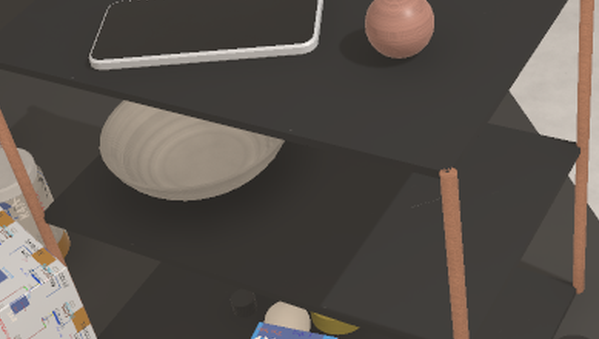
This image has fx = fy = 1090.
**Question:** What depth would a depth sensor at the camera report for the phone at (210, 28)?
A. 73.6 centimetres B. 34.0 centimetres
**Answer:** A.

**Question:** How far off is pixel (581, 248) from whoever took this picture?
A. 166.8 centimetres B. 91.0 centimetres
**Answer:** B.

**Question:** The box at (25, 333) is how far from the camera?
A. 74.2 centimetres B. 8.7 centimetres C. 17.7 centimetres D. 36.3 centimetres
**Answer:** A.

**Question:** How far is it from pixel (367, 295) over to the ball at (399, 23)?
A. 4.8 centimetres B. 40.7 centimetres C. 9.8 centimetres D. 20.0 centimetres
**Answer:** D.

